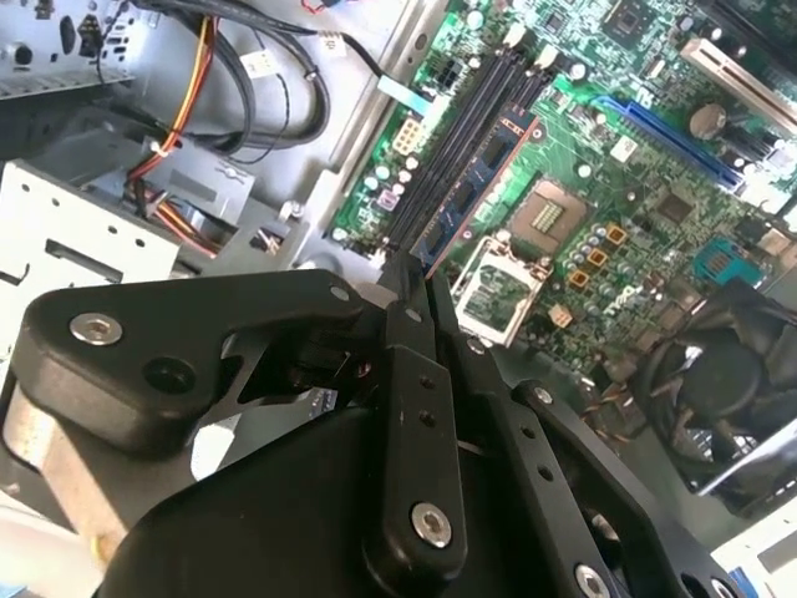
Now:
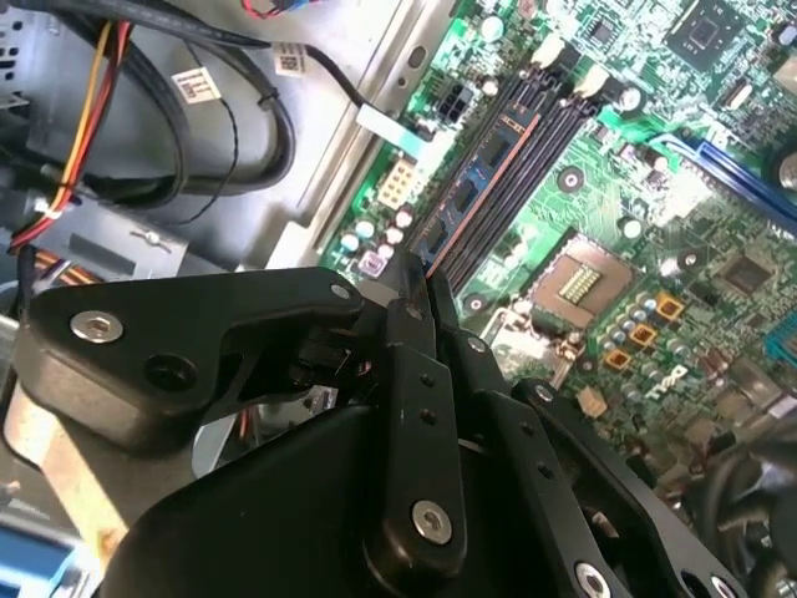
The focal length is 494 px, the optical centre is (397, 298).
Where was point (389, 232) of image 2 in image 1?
[401, 174]
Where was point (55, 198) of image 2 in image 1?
[165, 141]
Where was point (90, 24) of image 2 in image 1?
[193, 18]
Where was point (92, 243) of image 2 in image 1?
[187, 177]
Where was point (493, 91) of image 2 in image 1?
[476, 65]
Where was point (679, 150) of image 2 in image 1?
[615, 108]
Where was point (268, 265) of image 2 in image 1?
[305, 207]
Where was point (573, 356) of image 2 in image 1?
[544, 276]
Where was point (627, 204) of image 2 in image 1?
[579, 152]
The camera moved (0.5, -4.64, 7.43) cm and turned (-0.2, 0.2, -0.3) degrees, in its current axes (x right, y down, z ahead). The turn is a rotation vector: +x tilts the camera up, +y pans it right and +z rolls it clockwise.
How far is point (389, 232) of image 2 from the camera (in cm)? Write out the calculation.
Match in image 1: (401, 174)
Lens distortion: small
Corrected for the turn = (401, 174) rotated by (0.2, -0.2, 0.3) degrees = (400, 172)
Parallax in y = 172 − 232 = -60 px
Pixels from centre = 172 − 298 = -126 px
Depth = (focal length × move down − pixels from centre × move ahead) / parallax = (494 × (-4.64) − (-126) × 7.43) / (-60) = (-2292.16 − (-936.18)) / (-60) = -1355.98 / (-60) = 22.6 cm
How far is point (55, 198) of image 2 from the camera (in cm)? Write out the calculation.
Match in image 1: (165, 141)
Lens distortion: small
Corrected for the turn = (165, 141) rotated by (0.2, -0.2, 0.3) degrees = (163, 138)
Parallax in x = 163 − 55 = 108 px
Pixels from centre = 163 − 397 = -234 px
Depth = (focal length × move right − pixels from centre × move ahead) / parallax = (494 × 0.5 − (-234) × 7.43) / 108 = (247 − (-1738.62)) / 108 = 1985.62 / 108 = 18.4 cm
